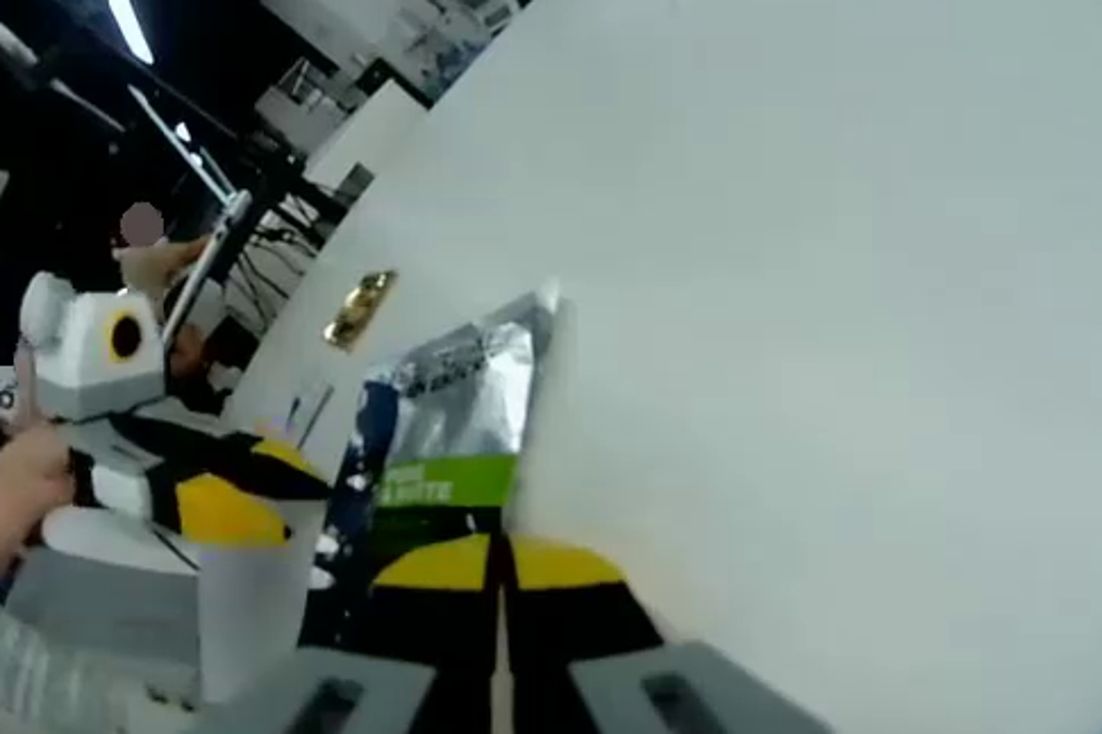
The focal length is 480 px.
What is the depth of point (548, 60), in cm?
36.6
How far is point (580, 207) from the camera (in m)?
0.194
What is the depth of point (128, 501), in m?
0.151
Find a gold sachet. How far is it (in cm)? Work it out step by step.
Pixel: (357, 307)
Opposite edges: (334, 345), (383, 271)
Apparent size = √((383 − 334)² + (345 − 271)²) = 89 px
Real size ≈ 6.3 cm
Depth = focal length × real size ÷ apparent size = 480 × 6.3 ÷ 89 = 34.0 cm
